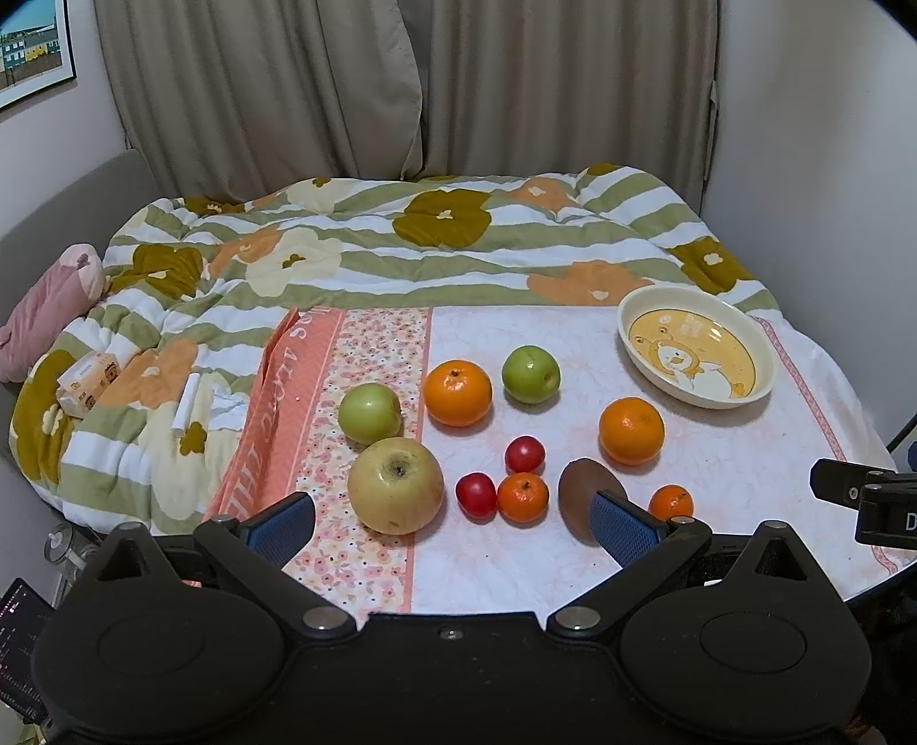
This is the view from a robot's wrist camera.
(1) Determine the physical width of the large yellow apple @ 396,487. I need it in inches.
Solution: ~2.7 inches
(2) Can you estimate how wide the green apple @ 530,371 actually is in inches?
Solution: ~2.1 inches
